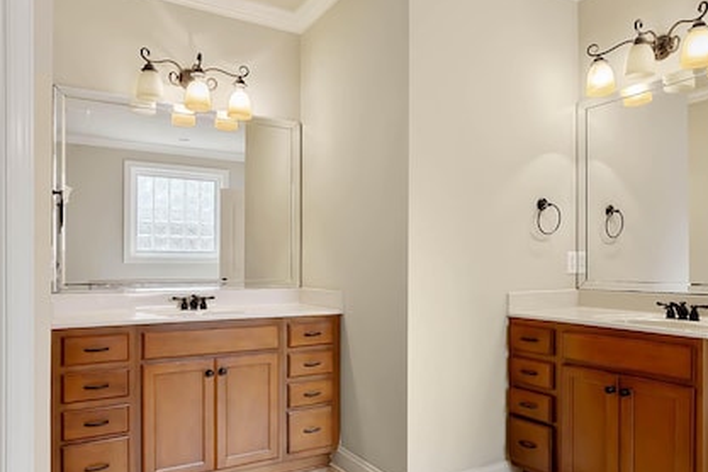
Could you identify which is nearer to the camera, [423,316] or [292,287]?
[423,316]

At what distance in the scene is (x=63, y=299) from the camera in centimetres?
284

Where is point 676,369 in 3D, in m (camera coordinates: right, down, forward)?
(1.24, 0.51, 2.01)

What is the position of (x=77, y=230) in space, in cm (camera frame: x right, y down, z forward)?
(-143, -2, 292)

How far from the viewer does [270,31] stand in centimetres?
347

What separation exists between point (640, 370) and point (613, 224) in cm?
97

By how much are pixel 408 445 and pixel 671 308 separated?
1378 millimetres

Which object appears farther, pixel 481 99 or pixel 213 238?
pixel 213 238

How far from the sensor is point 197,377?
2.65 metres

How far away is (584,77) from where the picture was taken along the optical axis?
9.99 ft

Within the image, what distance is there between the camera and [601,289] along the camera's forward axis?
2.91 meters

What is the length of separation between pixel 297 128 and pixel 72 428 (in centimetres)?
208

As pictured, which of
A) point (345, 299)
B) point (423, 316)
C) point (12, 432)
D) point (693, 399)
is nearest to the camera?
point (12, 432)

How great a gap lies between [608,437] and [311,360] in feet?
4.97

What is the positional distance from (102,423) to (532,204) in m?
2.34

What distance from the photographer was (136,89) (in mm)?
3038

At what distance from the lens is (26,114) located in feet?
5.61

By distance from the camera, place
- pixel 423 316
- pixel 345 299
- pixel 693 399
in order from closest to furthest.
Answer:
pixel 693 399 < pixel 423 316 < pixel 345 299

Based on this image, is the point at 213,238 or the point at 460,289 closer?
the point at 460,289

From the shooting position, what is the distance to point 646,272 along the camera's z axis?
271cm

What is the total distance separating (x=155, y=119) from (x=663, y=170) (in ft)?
8.88

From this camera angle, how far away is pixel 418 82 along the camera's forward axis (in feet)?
8.38

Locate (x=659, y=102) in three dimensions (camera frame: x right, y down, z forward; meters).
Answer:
(1.52, -0.66, 2.70)
